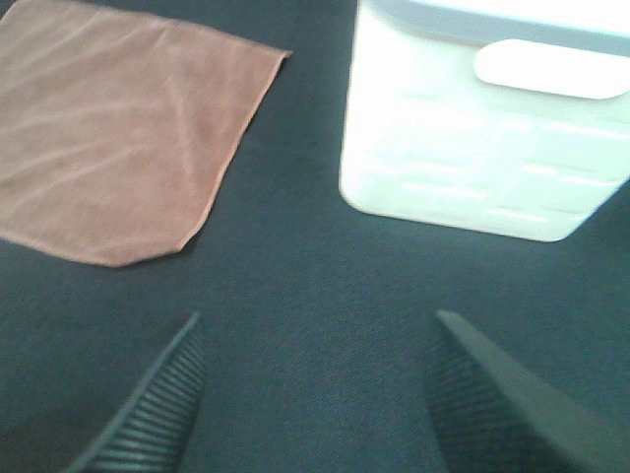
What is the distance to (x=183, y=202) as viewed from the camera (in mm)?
442

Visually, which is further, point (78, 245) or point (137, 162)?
point (137, 162)

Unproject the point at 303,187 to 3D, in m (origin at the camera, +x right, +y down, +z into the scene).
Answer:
(-0.011, -0.030, 0.464)

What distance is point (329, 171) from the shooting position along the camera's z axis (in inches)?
18.82

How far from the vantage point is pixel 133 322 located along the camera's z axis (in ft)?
1.223

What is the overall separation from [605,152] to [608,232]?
151 mm

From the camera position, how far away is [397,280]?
412 mm

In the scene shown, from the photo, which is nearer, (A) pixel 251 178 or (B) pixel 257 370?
(B) pixel 257 370

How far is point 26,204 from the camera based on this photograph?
427 mm

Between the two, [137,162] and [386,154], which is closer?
[386,154]

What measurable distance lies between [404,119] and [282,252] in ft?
0.502

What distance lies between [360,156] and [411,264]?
0.106 metres

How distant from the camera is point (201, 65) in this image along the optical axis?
55.6 centimetres

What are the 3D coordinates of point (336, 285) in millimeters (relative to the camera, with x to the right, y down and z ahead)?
(17, 54, 405)

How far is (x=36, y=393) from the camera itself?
338 mm

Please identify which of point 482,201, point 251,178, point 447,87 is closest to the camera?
point 447,87

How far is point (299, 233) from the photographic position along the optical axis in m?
0.433

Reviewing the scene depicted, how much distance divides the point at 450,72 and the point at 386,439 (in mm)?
244

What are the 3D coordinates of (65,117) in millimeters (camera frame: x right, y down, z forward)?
(-247, -100, 491)

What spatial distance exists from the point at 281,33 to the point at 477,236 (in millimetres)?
345

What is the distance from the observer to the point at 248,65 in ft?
1.846

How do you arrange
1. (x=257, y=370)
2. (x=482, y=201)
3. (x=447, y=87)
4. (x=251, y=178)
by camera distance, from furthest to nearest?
(x=251, y=178)
(x=482, y=201)
(x=257, y=370)
(x=447, y=87)

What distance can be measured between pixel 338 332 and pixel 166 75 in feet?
1.128
